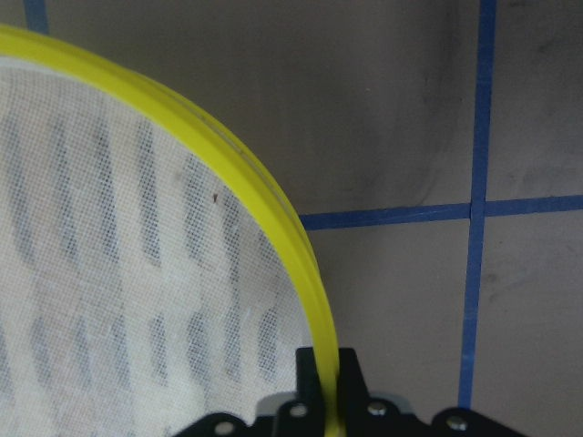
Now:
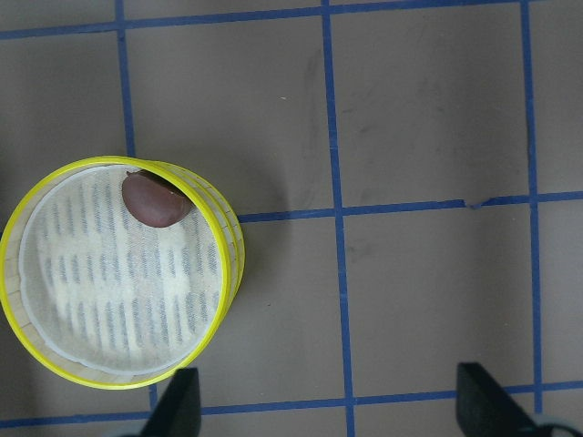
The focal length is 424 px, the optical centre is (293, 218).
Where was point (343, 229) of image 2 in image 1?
[482, 242]
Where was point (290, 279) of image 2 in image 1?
[376, 332]
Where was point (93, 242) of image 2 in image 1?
out of view
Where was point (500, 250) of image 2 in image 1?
out of view
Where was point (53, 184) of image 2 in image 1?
out of view
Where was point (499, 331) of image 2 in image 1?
out of view
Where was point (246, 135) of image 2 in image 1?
[310, 43]
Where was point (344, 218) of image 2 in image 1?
[487, 221]
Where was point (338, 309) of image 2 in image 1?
[456, 380]
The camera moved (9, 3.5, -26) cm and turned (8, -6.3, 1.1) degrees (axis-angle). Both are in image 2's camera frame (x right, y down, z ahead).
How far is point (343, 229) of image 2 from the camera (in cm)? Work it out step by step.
Same point in image 1: (482, 242)
Lens distortion: small
With the camera's turn undone = (482, 242) rotated by (-8, 6.3, -1.1) degrees = (546, 301)
Disparity in x = 546 - 343 = 203 px
Pixels from centre = 546 - 293 = 253 px
Depth = (focal length * move right - pixels from centre * move ahead) / disparity = (424 * 9 - 253 * (-26)) / 203 = (3816 - (-6578)) / 203 = 10394 / 203 = 51.2 cm
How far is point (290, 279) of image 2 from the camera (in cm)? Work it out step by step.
Same point in image 1: (376, 332)
Lens distortion: small
With the camera's turn undone = (376, 332) rotated by (-8, 6.3, -1.1) degrees = (434, 401)
Disparity in x = 434 - 290 = 144 px
Pixels from centre = 434 - 293 = 141 px
Depth = (focal length * move right - pixels from centre * move ahead) / disparity = (424 * 9 - 141 * (-26)) / 144 = (3816 - (-3666)) / 144 = 7482 / 144 = 52.0 cm
